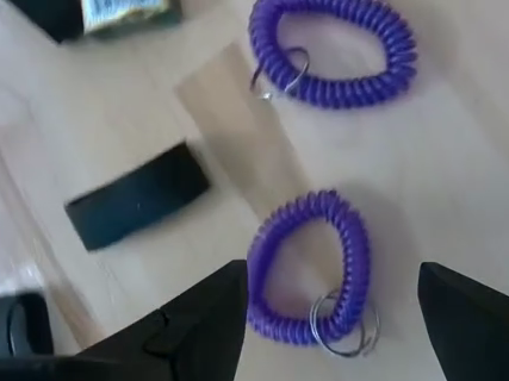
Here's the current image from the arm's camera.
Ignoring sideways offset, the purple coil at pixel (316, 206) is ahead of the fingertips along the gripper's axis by 3.1 cm.
